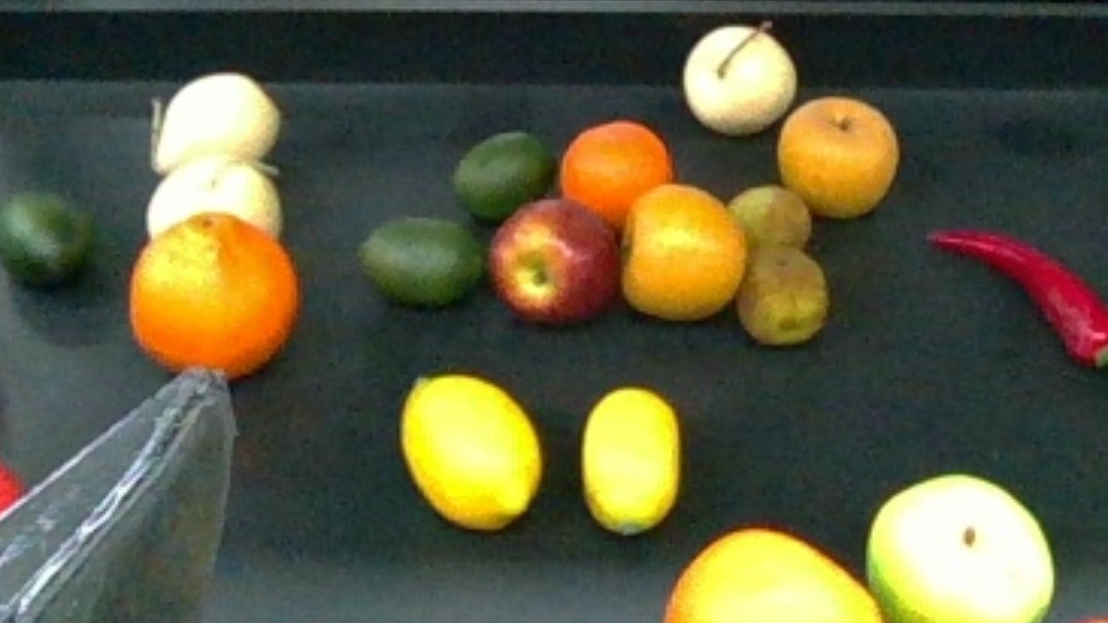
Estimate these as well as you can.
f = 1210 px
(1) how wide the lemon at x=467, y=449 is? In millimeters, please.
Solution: 73 mm
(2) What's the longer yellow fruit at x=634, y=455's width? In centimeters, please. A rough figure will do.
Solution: 5 cm
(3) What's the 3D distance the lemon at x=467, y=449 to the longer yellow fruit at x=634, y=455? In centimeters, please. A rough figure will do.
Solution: 8 cm
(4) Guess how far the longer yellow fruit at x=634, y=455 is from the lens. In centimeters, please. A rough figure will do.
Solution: 61 cm
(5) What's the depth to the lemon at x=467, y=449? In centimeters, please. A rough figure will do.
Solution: 61 cm
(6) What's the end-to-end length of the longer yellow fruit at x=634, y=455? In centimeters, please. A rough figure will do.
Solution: 8 cm
